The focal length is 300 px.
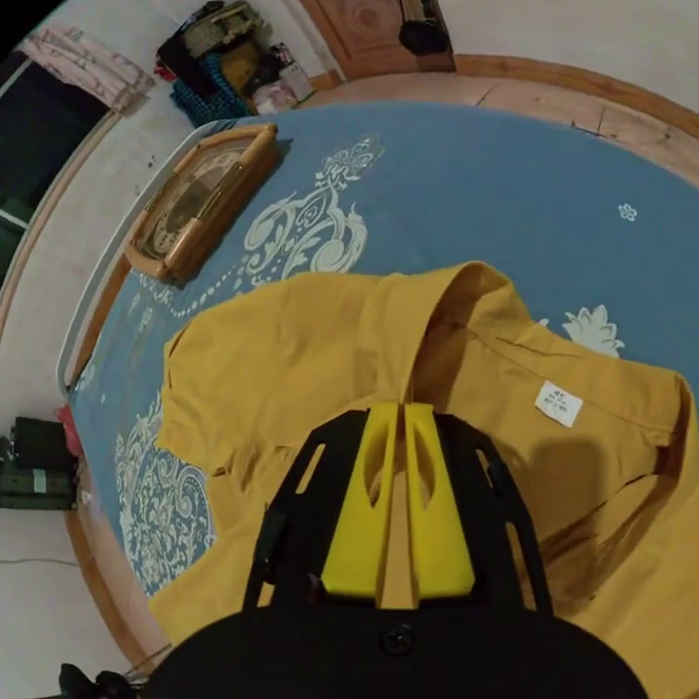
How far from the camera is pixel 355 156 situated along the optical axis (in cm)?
50.1

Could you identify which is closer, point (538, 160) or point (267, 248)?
point (538, 160)

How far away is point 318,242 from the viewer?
457mm

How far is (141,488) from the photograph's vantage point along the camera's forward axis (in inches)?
19.00

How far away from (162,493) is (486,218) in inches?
26.58

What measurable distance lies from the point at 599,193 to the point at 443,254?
0.240 m

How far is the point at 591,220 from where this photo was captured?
276mm

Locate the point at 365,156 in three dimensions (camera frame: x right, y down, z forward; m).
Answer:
(0.017, -0.352, 0.488)

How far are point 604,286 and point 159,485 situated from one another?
0.742 m

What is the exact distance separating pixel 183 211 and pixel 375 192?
52.7cm

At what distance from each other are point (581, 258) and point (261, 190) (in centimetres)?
61.3

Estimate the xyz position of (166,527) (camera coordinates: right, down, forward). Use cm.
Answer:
(-34.8, 29.6, 42.0)

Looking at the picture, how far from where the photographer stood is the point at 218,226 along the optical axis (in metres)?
0.595

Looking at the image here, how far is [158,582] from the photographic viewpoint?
398mm

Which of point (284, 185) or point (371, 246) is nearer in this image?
point (371, 246)

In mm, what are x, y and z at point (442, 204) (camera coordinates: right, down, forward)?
(120, -205, 377)

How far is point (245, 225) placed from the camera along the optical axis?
1.893 feet

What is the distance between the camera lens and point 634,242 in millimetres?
243

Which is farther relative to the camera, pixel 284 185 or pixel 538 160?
pixel 284 185

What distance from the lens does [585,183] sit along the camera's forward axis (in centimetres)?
29.2

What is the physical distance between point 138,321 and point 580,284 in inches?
35.18
